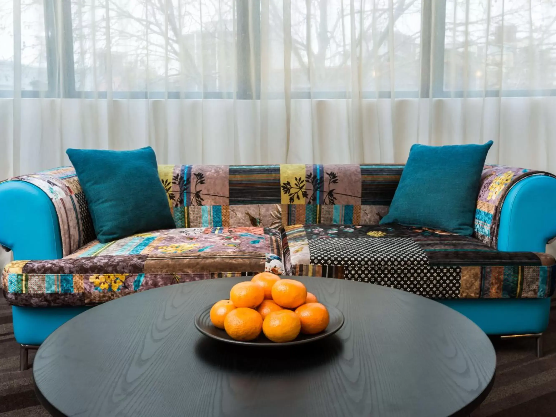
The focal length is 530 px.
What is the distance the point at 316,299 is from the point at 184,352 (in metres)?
0.35

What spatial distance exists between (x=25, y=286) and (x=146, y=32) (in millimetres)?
1712

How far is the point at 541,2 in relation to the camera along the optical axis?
3.02m

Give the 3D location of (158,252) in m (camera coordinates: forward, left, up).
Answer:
(1.96, 0.44, -0.16)

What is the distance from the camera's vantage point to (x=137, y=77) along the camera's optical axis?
9.90ft

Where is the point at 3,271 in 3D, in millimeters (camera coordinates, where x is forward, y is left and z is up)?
(1865, 957, -219)

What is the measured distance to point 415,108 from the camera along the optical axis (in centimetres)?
315

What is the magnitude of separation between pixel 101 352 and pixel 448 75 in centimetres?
270

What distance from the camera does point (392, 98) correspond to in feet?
10.1

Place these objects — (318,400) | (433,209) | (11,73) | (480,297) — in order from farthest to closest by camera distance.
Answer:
(11,73) → (433,209) → (480,297) → (318,400)

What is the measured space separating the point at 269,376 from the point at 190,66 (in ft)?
8.02

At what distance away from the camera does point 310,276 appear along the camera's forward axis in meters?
1.72

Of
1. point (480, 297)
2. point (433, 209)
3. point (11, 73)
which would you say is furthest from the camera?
point (11, 73)

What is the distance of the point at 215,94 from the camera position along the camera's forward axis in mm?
3097

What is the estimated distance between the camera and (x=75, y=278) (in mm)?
1817

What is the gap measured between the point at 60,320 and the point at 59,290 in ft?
0.40

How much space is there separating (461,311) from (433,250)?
24 centimetres

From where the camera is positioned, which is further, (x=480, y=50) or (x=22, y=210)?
(x=480, y=50)

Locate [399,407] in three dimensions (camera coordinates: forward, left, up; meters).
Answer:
(0.81, -0.18, -0.30)

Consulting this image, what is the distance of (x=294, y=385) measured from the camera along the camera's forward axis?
2.86ft

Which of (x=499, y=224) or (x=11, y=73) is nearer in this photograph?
(x=499, y=224)

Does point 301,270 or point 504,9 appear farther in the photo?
point 504,9

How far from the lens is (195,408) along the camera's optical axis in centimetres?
80
